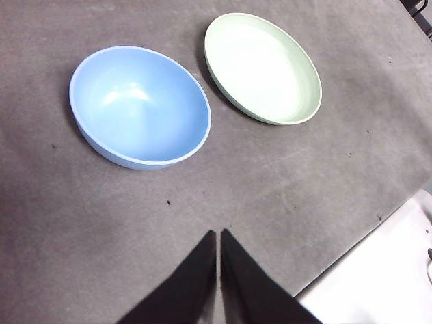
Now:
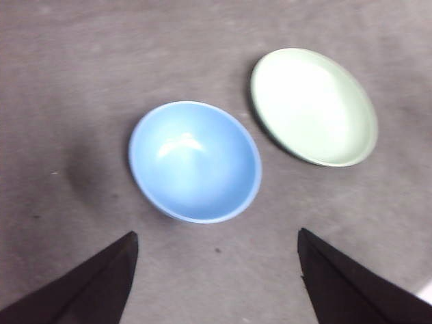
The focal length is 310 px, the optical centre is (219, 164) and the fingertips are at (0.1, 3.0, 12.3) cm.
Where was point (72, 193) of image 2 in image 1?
[4, 142]
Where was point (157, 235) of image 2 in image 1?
[102, 187]
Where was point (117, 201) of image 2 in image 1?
[57, 152]
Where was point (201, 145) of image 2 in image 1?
[150, 97]
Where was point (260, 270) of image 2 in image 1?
[213, 221]
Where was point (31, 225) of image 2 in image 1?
out of view
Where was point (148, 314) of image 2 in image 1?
[92, 264]
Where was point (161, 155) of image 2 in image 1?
[106, 102]
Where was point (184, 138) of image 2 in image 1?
[131, 88]
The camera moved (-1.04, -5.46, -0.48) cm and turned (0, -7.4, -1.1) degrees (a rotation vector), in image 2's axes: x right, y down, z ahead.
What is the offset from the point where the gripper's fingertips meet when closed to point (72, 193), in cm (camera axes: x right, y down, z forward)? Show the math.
Same point in image 1: (4, 142)
Lens distortion: small
Corrected for the turn = (4, 142) rotated by (0, 7.4, 1.1) degrees = (59, 140)
Parallax in y = 140 - 193 = -53 px
Pixels from centre = 140 - 164 = -24 px
Depth = (focal length * move down - pixels from centre * move ahead) / parallax = (310 * (-5.46) - (-24) * (-0.48)) / (-53) = (-1692.6 - 11.52) / (-53) = -1704.12 / (-53) = 32.2 cm
Right of the camera = (x - centre x) * depth / focal length = (72 - 219) * 32.2 / 310 = -15.3 cm
Down from the camera = (y - centre y) * depth / focal length = (193 - 164) * 32.2 / 310 = 3.0 cm
From the fingertips = (right, down, depth) - fingertips = (-15.3, 3.0, 32.2) - (0.1, 3.0, 12.3) = (-15.4, 0.0, 19.9) cm
Would the fingertips close on that exact spot? no
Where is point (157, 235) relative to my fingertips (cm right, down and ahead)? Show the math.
Same point in image 1: (102, 187)
Lens distortion: small
Corrected for the turn = (102, 187) rotated by (0, 7.4, 1.1) degrees = (145, 184)
Parallax in y = 184 - 235 = -51 px
Pixels from centre = 184 - 164 = 20 px
Depth = (focal length * move down - pixels from centre * move ahead) / parallax = (310 * (-5.46) - 20 * (-0.48)) / (-51) = (-1692.6 - (-9.6)) / (-51) = -1683 / (-51) = 33.0 cm
Right of the camera = (x - centre x) * depth / focal length = (157 - 219) * 33.0 / 310 = -6.6 cm
Down from the camera = (y - centre y) * depth / focal length = (235 - 164) * 33.0 / 310 = 7.6 cm
From the fingertips = (right, down, depth) - fingertips = (-6.6, 7.6, 33.0) - (0.1, 3.0, 12.3) = (-6.7, 4.6, 20.7) cm
Would the fingertips close on that exact spot? no
